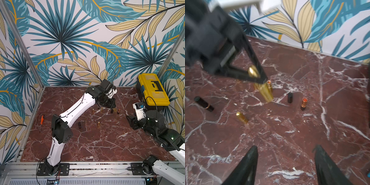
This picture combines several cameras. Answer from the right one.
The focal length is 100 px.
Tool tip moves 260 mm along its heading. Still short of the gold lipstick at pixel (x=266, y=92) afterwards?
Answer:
nope
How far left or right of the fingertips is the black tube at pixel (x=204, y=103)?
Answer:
The arm's lateral step to align the jaws with the black tube at pixel (x=204, y=103) is 287 mm to the left.
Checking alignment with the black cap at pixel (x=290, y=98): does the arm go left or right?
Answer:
From the hand's current position, the black cap at pixel (x=290, y=98) is to the right.
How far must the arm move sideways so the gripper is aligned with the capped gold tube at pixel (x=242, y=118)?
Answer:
The horizontal offset in the image from the tool tip to the capped gold tube at pixel (x=242, y=118) is 142 mm to the left.
